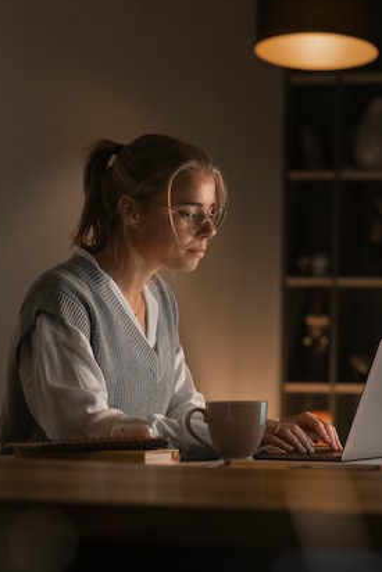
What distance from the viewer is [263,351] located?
216 inches

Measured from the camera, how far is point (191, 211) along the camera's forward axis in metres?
2.59

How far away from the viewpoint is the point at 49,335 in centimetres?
223

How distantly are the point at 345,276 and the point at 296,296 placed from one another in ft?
0.81

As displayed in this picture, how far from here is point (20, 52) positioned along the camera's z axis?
404 centimetres

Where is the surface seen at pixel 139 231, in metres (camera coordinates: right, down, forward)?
(-0.11, -0.11, 2.54)

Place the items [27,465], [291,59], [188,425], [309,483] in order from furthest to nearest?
[291,59], [188,425], [27,465], [309,483]

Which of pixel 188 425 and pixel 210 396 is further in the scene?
pixel 210 396

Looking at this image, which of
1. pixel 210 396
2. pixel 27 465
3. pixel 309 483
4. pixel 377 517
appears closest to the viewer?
pixel 377 517

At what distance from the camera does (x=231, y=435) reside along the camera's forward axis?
1.94 meters

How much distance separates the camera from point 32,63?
13.5 feet

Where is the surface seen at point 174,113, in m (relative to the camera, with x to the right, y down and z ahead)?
(-0.07, -0.70, 5.03)

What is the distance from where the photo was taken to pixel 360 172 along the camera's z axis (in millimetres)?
5294

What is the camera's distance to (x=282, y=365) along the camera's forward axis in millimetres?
5342

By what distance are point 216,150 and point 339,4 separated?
4.25 ft

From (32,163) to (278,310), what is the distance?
1.68 metres

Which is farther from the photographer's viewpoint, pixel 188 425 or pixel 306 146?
pixel 306 146

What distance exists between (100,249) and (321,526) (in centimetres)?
186

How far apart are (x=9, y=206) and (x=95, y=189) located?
55.3 inches

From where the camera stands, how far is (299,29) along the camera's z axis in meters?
4.07

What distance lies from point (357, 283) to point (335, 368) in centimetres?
38

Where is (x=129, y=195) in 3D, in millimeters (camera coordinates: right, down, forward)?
(-127, -190, 2584)
